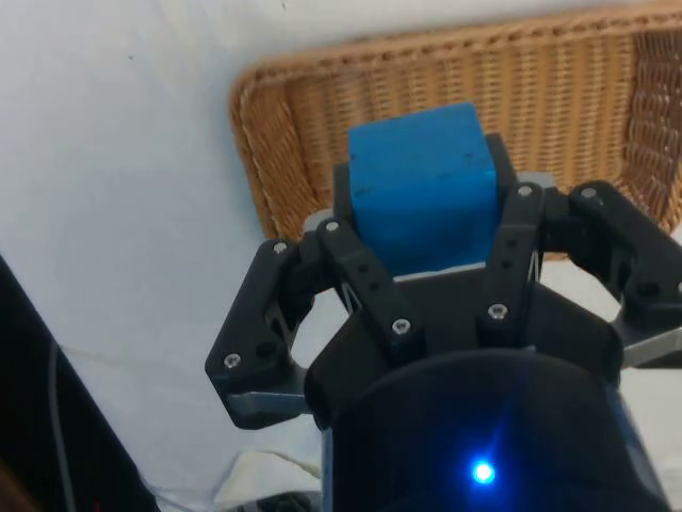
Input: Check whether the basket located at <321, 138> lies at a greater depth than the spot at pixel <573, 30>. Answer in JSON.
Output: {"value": true}
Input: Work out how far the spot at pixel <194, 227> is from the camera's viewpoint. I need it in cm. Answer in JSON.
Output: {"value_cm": 54.9}
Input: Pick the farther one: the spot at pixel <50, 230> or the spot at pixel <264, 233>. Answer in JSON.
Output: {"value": "spot at pixel <50, 230>"}
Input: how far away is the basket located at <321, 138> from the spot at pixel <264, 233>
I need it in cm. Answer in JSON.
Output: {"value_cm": 8.0}
